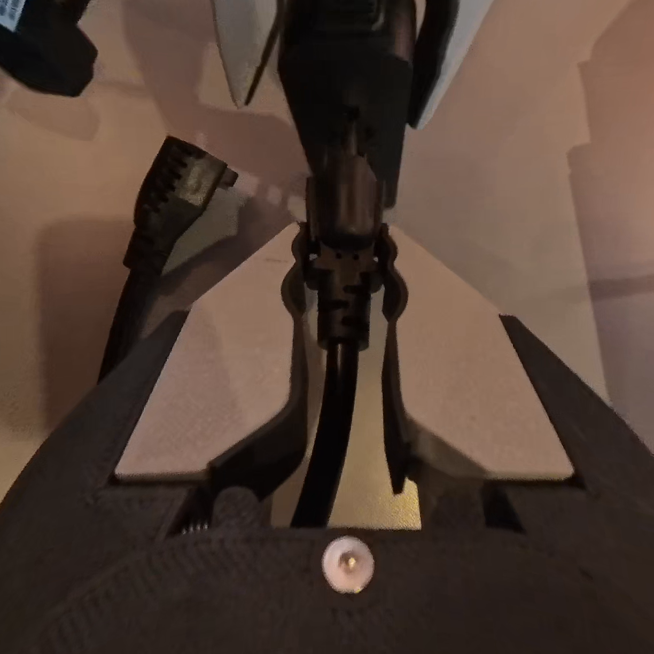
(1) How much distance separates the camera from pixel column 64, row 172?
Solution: 21.2 cm or so.
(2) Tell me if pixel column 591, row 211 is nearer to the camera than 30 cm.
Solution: yes
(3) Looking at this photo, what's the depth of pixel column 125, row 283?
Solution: 20.0 cm or so.
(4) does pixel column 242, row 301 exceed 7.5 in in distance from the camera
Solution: no
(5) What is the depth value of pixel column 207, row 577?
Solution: About 5.4 cm from the camera.
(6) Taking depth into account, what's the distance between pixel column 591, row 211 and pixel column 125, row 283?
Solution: It's about 24.9 cm.
